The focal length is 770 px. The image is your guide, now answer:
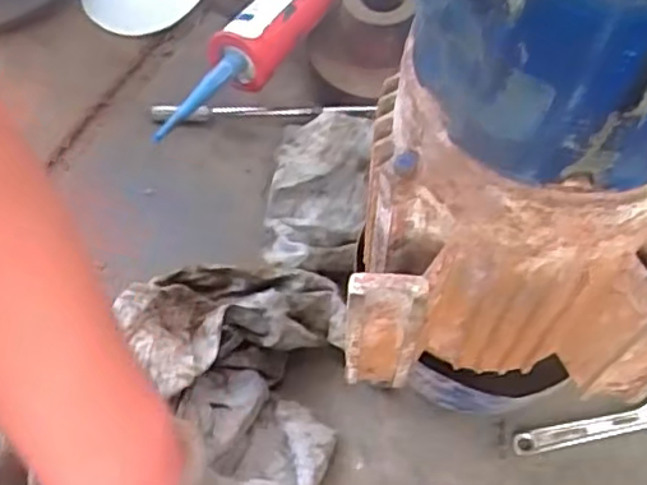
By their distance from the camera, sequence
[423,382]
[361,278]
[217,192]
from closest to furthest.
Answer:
[361,278], [423,382], [217,192]

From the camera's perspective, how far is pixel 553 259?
1.105 feet

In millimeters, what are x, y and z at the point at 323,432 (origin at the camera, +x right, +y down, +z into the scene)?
(0, 130, 526)

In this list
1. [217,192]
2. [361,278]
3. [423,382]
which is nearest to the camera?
[361,278]

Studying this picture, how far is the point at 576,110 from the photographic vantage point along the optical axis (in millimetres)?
256

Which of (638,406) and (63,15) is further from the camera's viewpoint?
(63,15)

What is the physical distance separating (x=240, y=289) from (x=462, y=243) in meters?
0.24

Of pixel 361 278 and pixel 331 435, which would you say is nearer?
pixel 361 278

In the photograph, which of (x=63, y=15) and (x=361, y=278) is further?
(x=63, y=15)

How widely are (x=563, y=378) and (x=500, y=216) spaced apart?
19.3cm

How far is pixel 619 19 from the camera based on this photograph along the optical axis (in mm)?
211

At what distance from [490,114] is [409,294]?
0.336 feet

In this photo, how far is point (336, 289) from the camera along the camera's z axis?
1.833 feet

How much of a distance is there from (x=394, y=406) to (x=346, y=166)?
177mm

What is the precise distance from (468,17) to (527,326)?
202 millimetres

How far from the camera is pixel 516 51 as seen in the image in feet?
0.81

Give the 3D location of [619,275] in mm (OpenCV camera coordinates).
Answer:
(140, 15, 361)

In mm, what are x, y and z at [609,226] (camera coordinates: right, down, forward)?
(118, -7, 314)

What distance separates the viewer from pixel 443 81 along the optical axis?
287 millimetres

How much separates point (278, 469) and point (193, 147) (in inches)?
11.19

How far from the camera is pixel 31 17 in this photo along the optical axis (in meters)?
0.68

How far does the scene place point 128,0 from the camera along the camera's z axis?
2.568ft

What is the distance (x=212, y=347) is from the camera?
51.2cm
